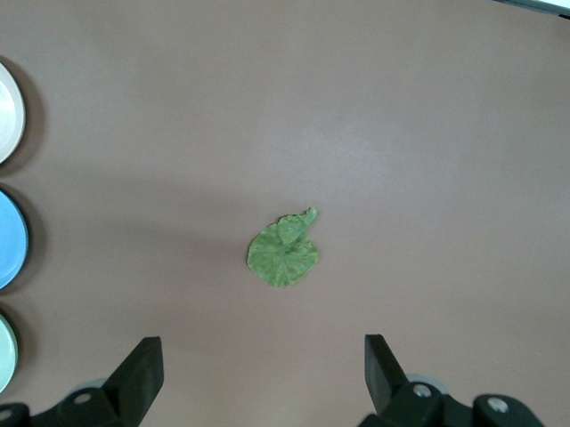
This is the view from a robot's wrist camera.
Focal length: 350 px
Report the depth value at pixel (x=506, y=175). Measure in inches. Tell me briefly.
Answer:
The depth of pixel (x=506, y=175) is 22.5 in.
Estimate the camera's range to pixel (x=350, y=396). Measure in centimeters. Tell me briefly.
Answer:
The depth of pixel (x=350, y=396) is 61.6 cm.
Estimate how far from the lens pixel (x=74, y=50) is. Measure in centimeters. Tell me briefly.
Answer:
From the lens, pixel (x=74, y=50) is about 53.8 cm away.
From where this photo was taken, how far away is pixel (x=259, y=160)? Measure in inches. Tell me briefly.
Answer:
Seen from the camera, pixel (x=259, y=160) lies at a depth of 22.2 in.
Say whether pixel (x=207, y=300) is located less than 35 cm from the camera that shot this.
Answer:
No.
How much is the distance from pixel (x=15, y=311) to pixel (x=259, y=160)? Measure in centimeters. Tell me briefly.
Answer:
The distance of pixel (x=15, y=311) from pixel (x=259, y=160) is about 49.4 cm.
